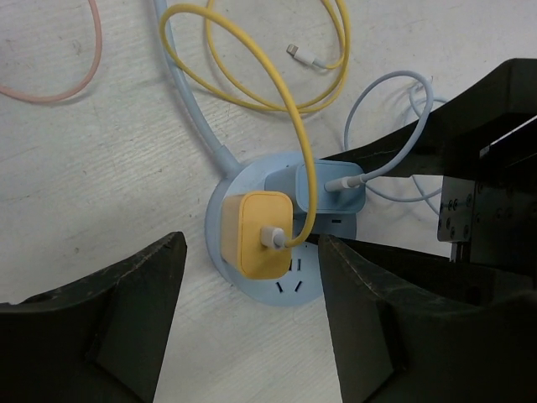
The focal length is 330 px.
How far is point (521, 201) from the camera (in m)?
0.116
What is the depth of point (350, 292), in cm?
9.3
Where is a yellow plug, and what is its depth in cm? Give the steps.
Location: (252, 211)
Edges: (256, 191), (256, 279)
Span in pixels = 279 - 191 = 88 px
Physical span ~ 4.2 cm
Depth = focal length * physical span / span in pixels = 330 * 4.2 / 88 = 15.8 cm
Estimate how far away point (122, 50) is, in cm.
19.8
